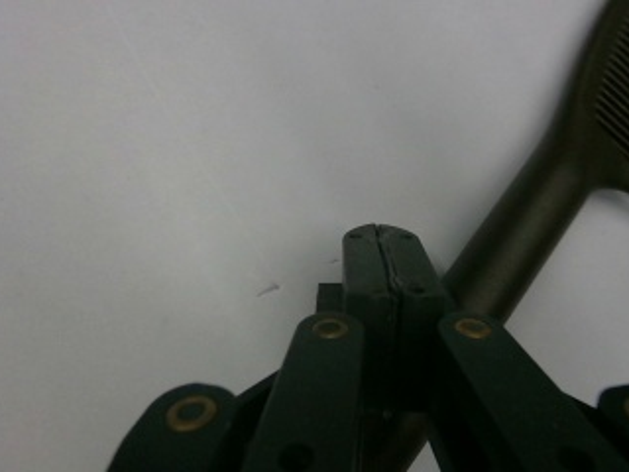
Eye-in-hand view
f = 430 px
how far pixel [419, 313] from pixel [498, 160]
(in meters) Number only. 0.07
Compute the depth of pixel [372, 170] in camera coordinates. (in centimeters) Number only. 12
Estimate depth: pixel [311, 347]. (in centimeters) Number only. 7
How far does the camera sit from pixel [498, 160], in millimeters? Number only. 122
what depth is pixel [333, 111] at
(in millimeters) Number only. 123
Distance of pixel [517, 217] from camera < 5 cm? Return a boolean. false
